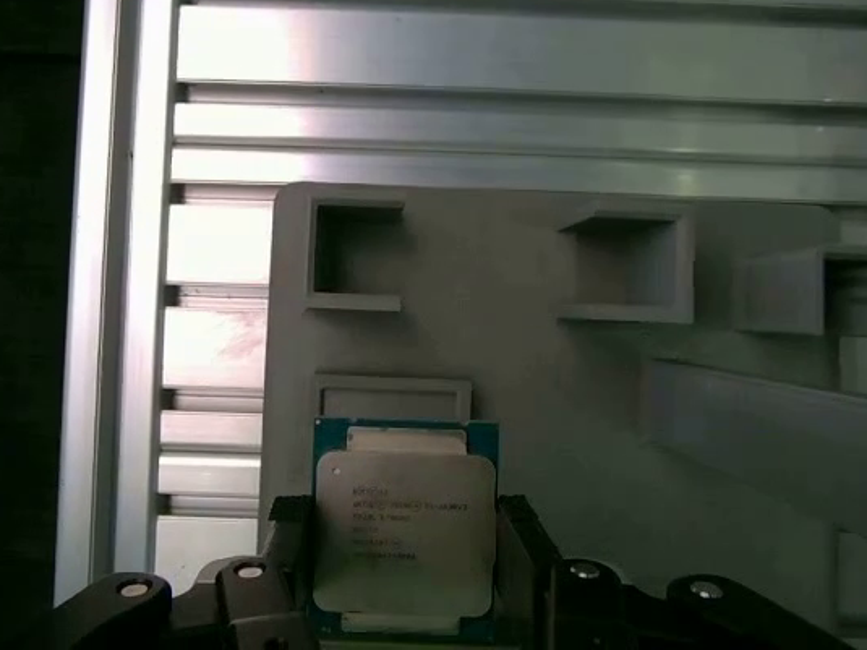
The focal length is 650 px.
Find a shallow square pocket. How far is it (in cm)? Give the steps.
Location: (389, 401)
Edge pixels: (314, 395), (470, 400)
Size in the image = √((470 - 314)² + (400 - 395)²) = 156 px
Physical size ≈ 5.5 cm
Distance = focal length × physical size / size in the image = 650 × 5.5 / 156 = 22.9 cm
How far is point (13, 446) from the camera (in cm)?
106.3
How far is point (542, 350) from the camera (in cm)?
24.1
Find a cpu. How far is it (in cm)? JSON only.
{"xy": [404, 514], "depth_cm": 14.9}
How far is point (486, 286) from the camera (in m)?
0.242
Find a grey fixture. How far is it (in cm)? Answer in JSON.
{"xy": [545, 359], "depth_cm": 24.1}
